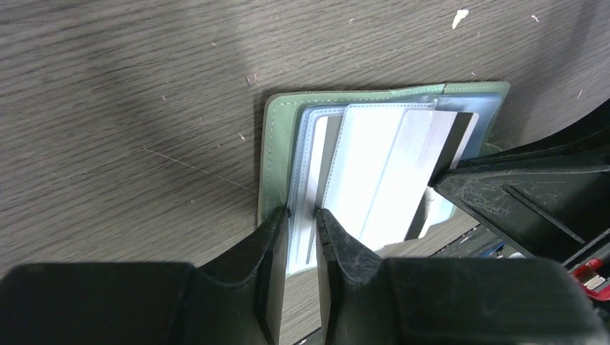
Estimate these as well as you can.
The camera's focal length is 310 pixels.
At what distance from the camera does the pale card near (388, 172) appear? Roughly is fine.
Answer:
17 cm, roughly.
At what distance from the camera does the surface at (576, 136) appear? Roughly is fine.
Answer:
17 cm, roughly.
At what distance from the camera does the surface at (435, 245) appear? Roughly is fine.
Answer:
26 cm, roughly.
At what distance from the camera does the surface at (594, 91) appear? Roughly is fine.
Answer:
26 cm, roughly.
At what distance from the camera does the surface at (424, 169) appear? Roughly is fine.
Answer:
18 cm, roughly.
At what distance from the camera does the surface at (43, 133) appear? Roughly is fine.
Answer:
9 cm, roughly.
